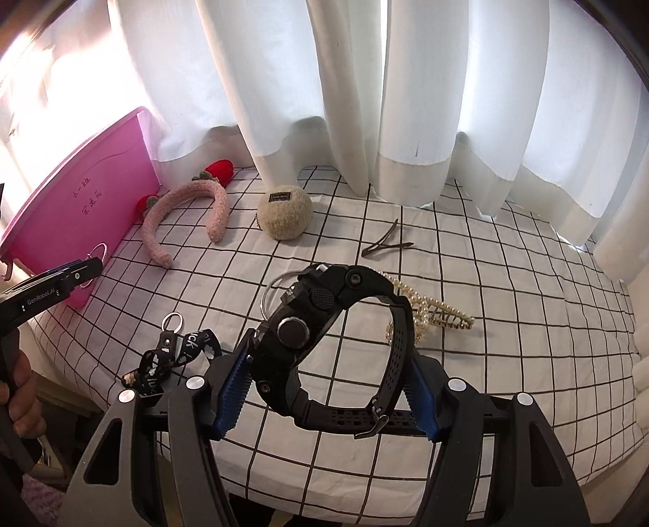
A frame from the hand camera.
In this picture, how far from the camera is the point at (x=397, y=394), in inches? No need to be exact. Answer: about 4 in
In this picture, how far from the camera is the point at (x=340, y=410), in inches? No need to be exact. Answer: about 4 in
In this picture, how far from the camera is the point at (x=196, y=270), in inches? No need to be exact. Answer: about 11 in
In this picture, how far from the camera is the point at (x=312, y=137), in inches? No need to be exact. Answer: about 14 in
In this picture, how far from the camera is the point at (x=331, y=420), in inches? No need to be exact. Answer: about 4 in
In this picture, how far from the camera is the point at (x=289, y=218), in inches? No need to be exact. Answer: about 11 in
